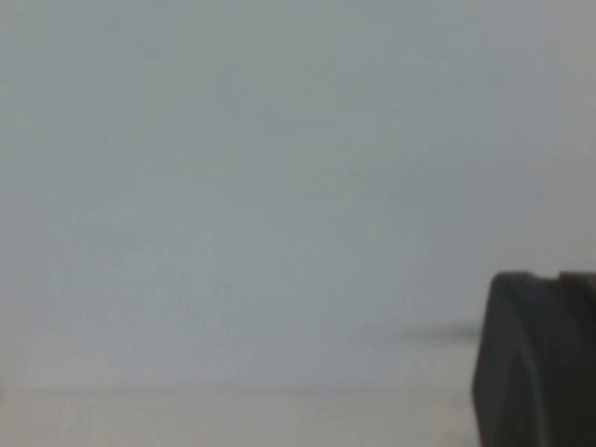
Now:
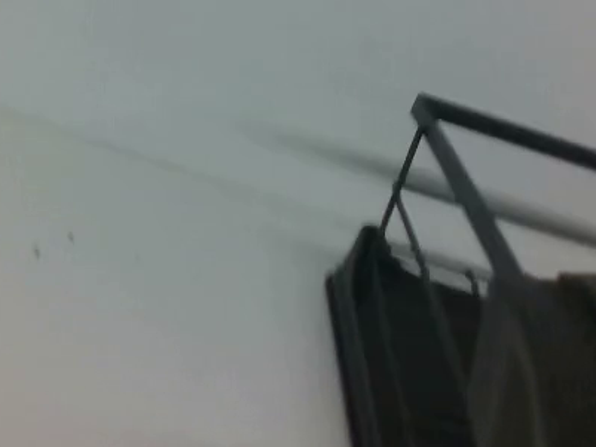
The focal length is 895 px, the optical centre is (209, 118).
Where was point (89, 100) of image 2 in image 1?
[220, 404]
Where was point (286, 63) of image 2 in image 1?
[389, 314]
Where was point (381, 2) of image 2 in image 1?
[457, 234]
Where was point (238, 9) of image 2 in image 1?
[325, 283]
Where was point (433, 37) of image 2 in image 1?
[522, 248]
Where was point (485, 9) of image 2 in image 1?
[562, 207]
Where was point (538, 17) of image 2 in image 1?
out of view
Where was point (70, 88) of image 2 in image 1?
[199, 399]
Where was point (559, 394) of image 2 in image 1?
on the gripper
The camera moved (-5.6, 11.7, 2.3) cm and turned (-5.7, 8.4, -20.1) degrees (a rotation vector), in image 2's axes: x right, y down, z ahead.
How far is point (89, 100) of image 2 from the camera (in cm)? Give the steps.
Same point in image 1: (220, 404)
Lens distortion: small
With the camera's turn undone = (220, 404) rotated by (5.7, -8.4, 20.1) degrees = (9, 278)
Disparity in y = 278 - 100 = 178 px
Pixels from centre = 278 - 118 = 160 px
Depth = (focal length · move down - pixels from centre · move ahead) / disparity = (895 · 11.7 - 160 · 2.3) / 178 = (10471.5 - 368) / 178 = 10103.5 / 178 = 56.8 cm
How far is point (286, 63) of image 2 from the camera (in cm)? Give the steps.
Same point in image 1: (389, 314)
Lens distortion: small
With the camera's turn undone = (389, 314) rotated by (5.7, -8.4, 20.1) degrees = (196, 248)
Disparity in y = 248 - 63 = 185 px
Pixels from centre = 248 - 118 = 130 px
Depth = (focal length · move down - pixels from centre · move ahead) / disparity = (895 · 11.7 - 130 · 2.3) / 185 = (10471.5 - 299) / 185 = 10172.5 / 185 = 55.0 cm
